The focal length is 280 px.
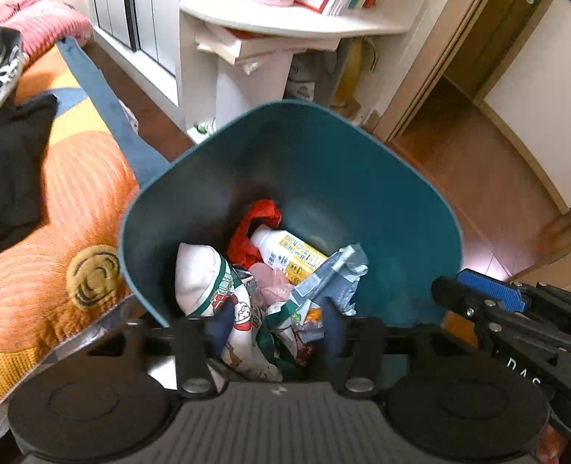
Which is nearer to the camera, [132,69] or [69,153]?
[69,153]

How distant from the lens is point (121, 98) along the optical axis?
2.605ft

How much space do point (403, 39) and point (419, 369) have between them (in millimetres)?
854

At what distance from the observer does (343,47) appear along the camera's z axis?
568 mm

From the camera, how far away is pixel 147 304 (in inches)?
5.23

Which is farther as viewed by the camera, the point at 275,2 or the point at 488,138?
the point at 488,138

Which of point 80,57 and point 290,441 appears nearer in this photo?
point 290,441

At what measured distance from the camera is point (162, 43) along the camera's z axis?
651mm

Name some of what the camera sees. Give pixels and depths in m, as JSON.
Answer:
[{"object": "white printed wrapper", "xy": [207, 283], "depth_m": 0.235}, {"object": "teal trash bin", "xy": [355, 183], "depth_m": 0.278}, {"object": "red bag", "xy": [241, 242], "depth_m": 0.364}, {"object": "yellow label", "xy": [293, 249], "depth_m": 0.384}, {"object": "orange patterned bedspread", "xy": [60, 220], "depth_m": 0.197}]

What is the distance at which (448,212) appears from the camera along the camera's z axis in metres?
0.212

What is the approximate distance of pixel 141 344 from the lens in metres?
0.074

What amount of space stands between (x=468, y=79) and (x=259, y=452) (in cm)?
200.5

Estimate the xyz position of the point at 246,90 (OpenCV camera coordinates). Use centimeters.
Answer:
(-8.9, -32.7, 57.4)

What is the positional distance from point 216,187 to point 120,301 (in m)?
0.172

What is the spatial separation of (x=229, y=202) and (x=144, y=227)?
0.126 m

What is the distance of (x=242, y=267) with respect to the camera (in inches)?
13.93

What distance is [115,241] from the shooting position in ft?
0.756

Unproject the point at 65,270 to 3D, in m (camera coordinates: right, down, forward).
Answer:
(-0.204, 0.035, 0.195)
